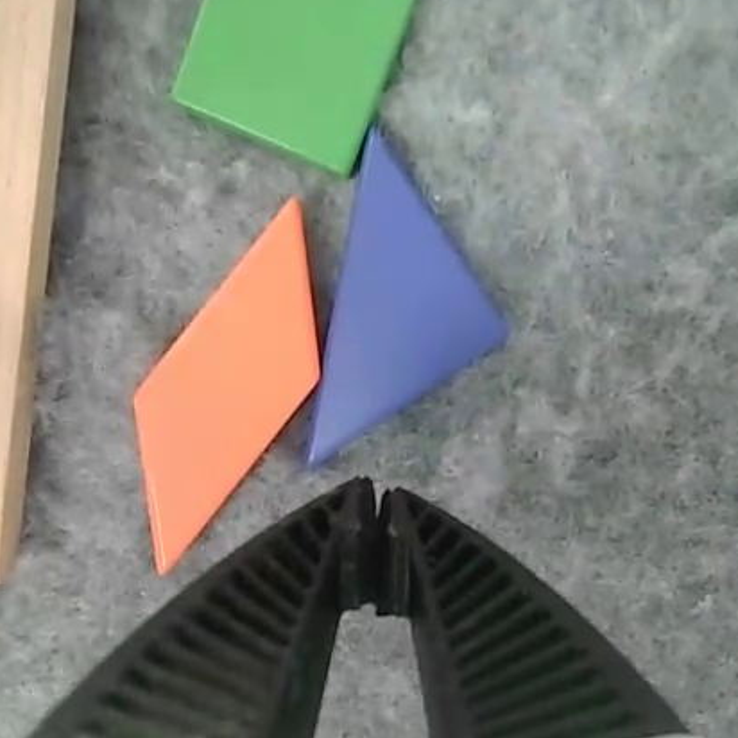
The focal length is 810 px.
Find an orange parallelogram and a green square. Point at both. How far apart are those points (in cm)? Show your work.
Orange parallelogram: pixel (228, 389), depth ≈ 15.7 cm
Green square: pixel (298, 33), depth ≈ 15.3 cm
Offset in the image plane ≈ 6.8 cm
Depth offset = 15.7 − 15.3 = 0.4 cm
Total distance = √(offset in the image plane² + depth offset²) = √(6.8² + 0.4²) = 6.8 cm
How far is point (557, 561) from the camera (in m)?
0.174
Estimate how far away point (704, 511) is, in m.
0.175
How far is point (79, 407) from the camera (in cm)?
16.2
